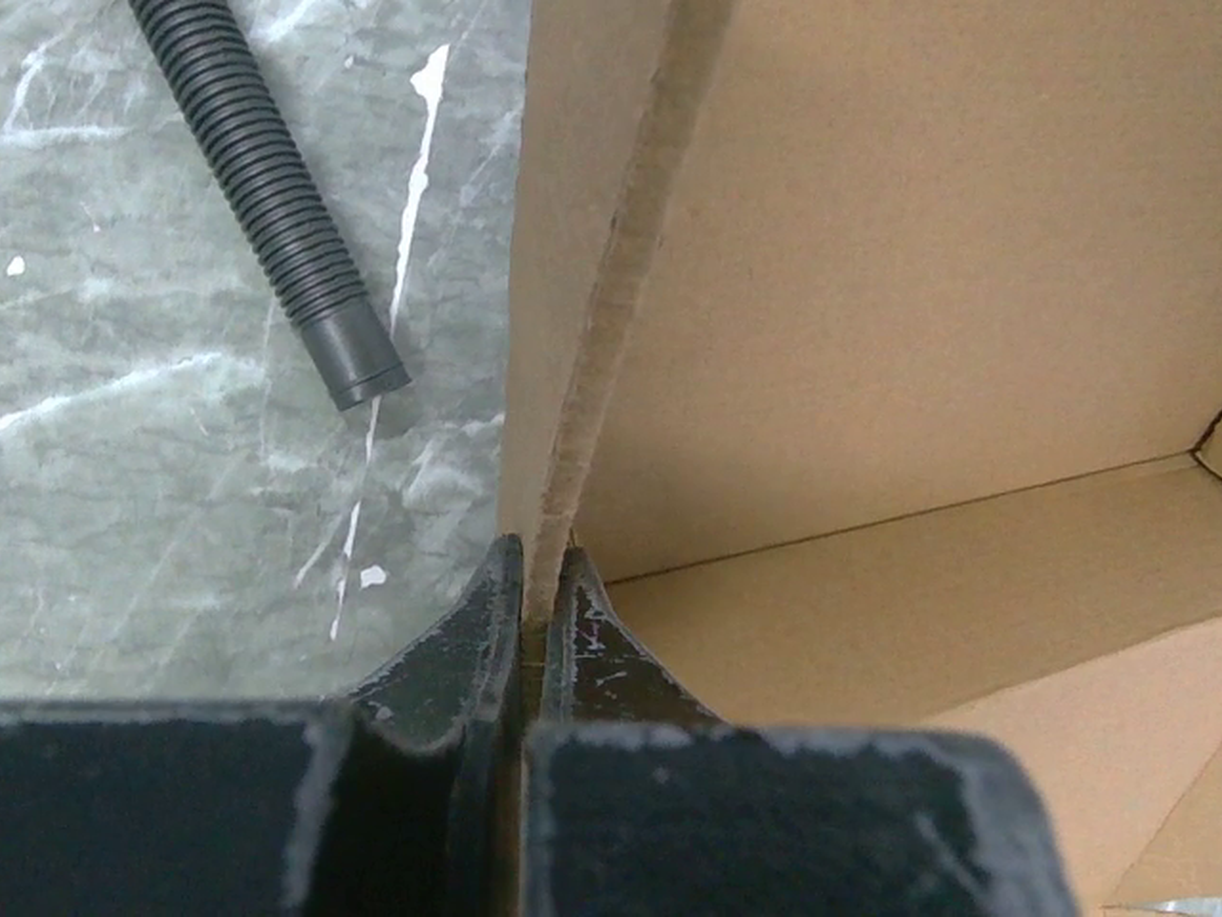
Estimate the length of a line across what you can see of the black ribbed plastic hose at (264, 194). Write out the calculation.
Real size: about 2.4 cm
Edges: (233, 209), (309, 173)
Size in pixels = sqrt((309 - 233)^2 + (209 - 173)^2) = 84 px
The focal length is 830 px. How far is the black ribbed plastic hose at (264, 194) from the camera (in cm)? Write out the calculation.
Distance = focal length * real size / size in pixels = 830 * 2.4 / 84 = 23.7 cm
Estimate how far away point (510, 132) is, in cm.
28.1
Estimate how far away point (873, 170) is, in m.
0.14
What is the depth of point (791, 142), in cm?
13.3
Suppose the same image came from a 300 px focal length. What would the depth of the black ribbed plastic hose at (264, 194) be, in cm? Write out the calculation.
Distance = focal length * real size / size in pixels = 300 * 2.4 / 84 = 8.6 cm
